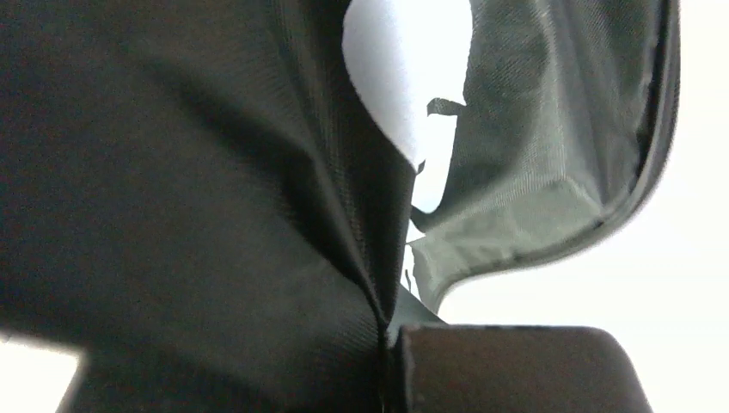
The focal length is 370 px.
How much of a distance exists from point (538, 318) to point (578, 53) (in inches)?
6.96

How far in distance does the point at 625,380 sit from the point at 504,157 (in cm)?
18.0

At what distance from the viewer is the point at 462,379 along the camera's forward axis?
0.031 meters

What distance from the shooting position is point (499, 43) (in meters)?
0.163

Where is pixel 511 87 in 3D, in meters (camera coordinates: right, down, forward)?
(0.068, -0.059, 0.176)

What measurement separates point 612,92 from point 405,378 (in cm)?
20.1

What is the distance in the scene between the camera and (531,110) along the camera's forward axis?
7.18 inches

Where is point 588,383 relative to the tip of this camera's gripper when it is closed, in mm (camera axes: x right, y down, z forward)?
(19, -4, -119)

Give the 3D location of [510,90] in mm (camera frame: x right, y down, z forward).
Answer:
(68, -57, 177)

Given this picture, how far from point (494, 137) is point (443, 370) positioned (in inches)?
7.01

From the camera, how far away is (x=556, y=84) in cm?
17.5

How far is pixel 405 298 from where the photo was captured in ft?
0.303

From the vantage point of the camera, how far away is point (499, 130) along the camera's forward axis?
18.9 centimetres

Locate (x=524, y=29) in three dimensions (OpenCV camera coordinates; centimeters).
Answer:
(6.8, -7.9, 16.0)

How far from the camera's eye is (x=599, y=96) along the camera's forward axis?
0.592ft

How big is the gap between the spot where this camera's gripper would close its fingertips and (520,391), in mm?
120

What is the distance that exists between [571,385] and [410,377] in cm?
1.3

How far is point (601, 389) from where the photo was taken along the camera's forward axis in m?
0.030

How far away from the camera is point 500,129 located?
0.619 ft
